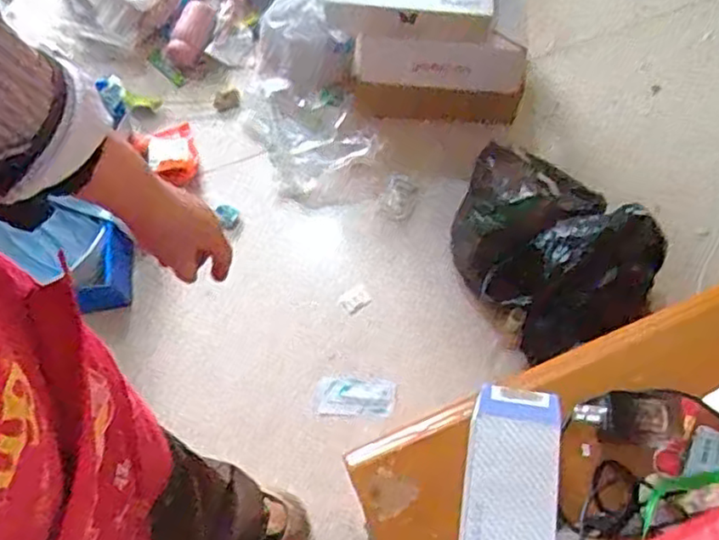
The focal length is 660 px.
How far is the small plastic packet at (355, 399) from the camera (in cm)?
116.3
